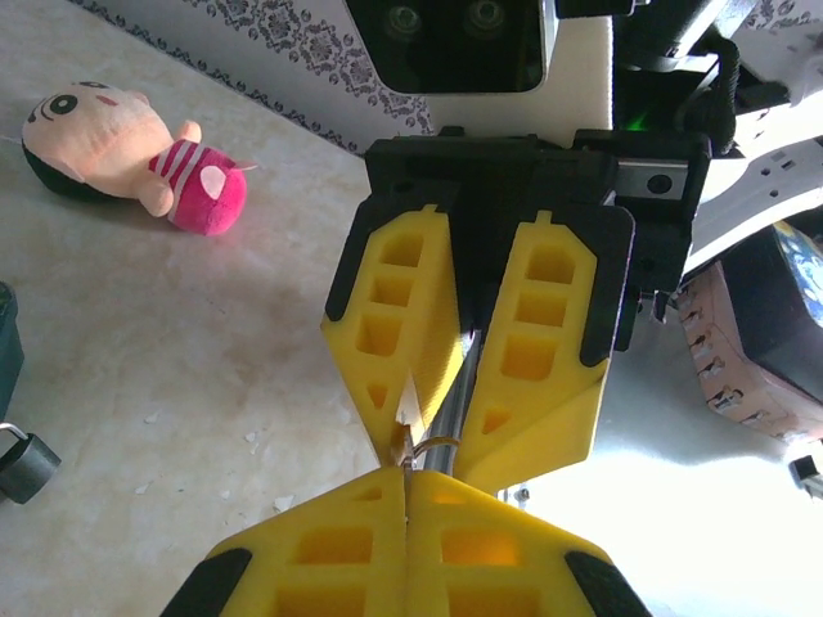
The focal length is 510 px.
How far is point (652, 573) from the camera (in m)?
0.479
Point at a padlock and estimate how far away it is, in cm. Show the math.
Position in the image: (30, 463)
Opposite edges: (30, 433), (30, 498)
Apparent size = 498 − 433 = 65 px
Real size ≈ 3.9 cm
Depth = focal length × real size / apparent size = 510 × 3.9 / 65 = 30.6 cm
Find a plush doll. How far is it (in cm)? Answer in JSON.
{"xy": [95, 140], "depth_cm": 39.8}
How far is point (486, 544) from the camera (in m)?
0.072
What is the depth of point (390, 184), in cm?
14.8
